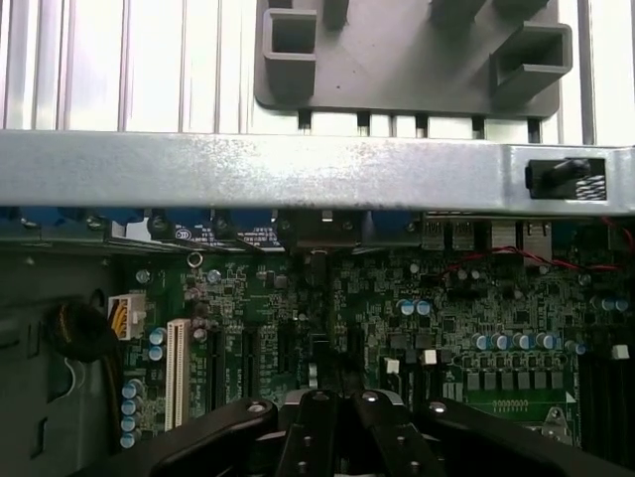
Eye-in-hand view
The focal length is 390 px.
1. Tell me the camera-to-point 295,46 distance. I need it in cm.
24.0
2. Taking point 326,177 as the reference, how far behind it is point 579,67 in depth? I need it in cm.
18.7
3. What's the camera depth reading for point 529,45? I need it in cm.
23.5
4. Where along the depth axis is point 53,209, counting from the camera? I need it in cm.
11.2
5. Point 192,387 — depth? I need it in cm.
22.6
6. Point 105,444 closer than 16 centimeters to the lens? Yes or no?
no
